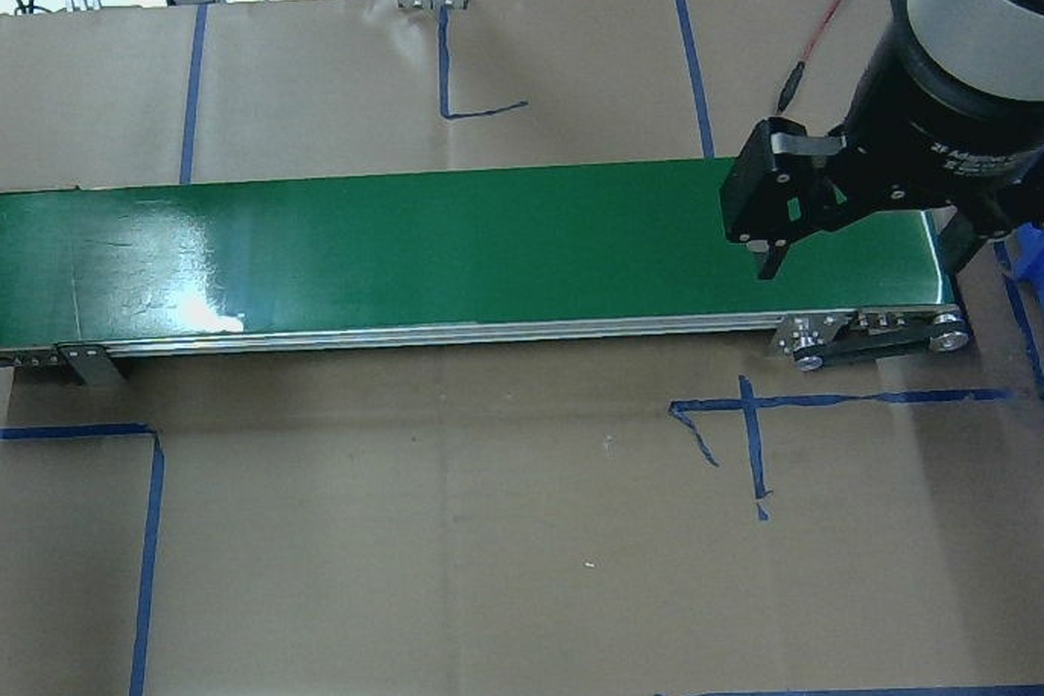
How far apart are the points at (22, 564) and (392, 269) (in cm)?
38.2
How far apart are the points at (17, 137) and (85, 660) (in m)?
0.530
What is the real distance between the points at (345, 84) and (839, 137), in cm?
67.7
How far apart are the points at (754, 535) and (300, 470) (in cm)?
36.6
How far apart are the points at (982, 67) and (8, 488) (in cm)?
76.7
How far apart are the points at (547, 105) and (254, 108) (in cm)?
28.4
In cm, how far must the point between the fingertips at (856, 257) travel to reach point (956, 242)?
4.6
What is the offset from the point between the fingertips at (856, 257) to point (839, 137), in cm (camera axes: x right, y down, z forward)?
-4.2, -3.7, -8.7
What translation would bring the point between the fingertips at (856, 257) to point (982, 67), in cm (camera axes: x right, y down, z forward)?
-3.2, -3.3, -18.4
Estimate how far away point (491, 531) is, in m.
0.839
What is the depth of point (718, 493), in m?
0.842
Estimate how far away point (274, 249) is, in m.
0.880
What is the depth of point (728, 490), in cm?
84.2
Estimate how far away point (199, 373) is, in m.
0.914
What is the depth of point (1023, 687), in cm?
77.2
